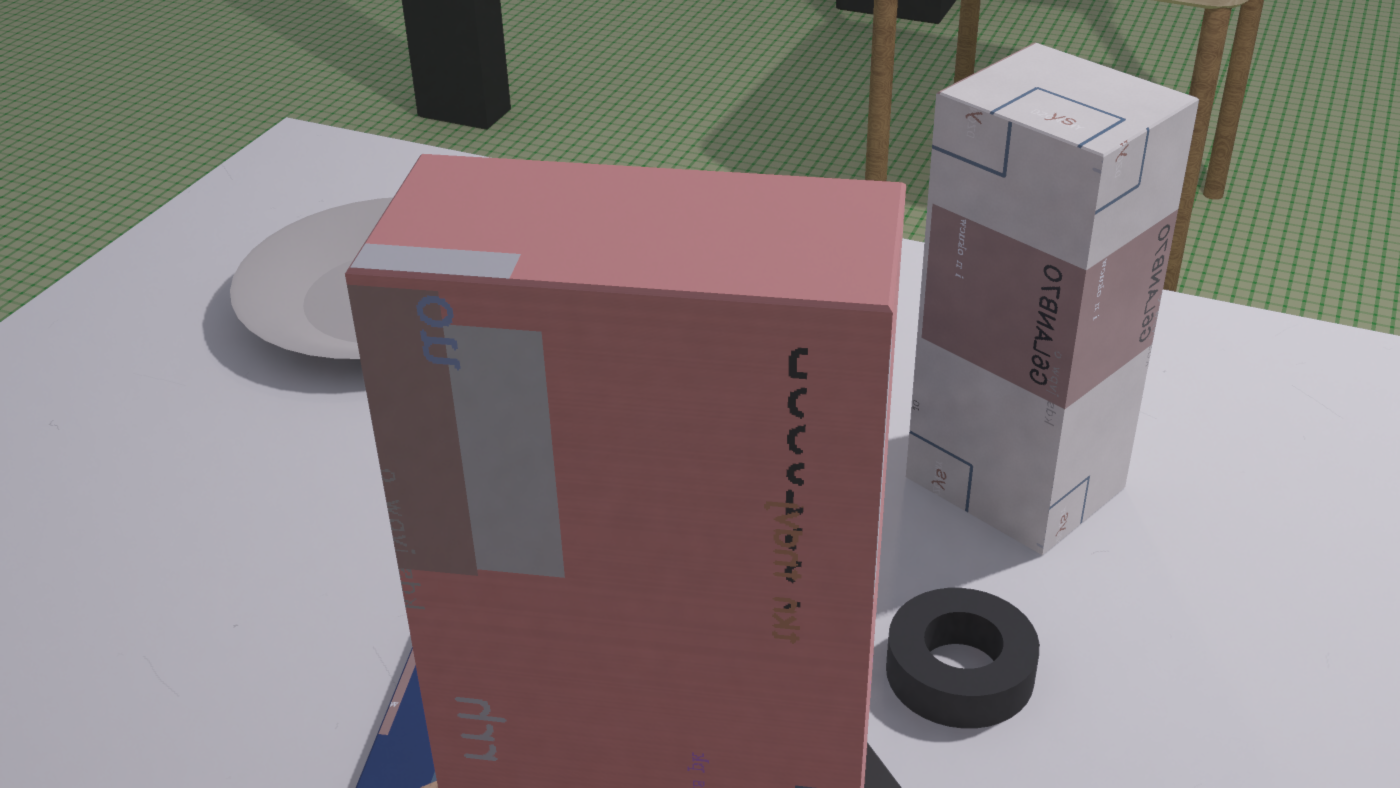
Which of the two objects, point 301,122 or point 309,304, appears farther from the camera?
point 301,122

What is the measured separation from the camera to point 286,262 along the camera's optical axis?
888mm

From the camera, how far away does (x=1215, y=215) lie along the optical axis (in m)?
2.171

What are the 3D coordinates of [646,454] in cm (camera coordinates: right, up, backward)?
(-0.9, -1.0, -26.1)

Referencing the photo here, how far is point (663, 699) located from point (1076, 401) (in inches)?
15.60

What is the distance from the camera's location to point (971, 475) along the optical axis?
27.87 inches

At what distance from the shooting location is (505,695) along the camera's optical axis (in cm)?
30.4

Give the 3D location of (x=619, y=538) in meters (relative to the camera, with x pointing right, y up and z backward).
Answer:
(-0.014, -0.026, -0.274)

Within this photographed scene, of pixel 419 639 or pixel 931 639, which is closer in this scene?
pixel 419 639

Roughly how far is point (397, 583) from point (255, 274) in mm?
262

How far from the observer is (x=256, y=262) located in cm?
87.8

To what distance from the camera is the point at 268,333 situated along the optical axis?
0.819 m

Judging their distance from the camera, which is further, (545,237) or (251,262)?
(251,262)

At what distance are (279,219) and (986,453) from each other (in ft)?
1.589

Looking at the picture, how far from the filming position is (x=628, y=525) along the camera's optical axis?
10.70 inches

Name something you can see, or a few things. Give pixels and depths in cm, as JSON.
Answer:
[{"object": "box", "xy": [1042, 286], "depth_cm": 62.7}]

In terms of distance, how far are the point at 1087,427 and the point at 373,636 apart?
321 millimetres

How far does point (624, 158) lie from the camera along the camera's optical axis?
2337mm
